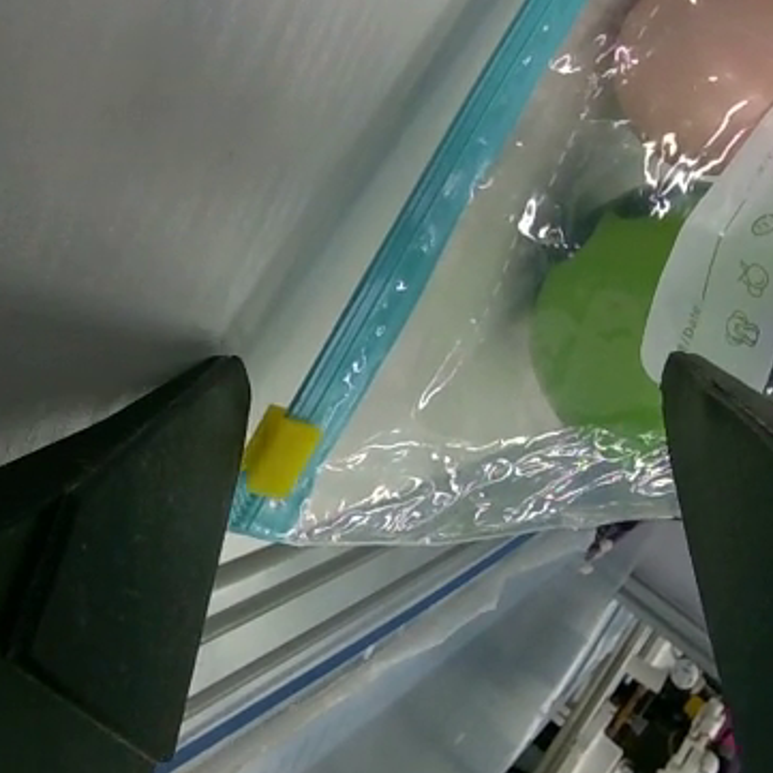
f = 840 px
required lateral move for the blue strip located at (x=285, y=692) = Left
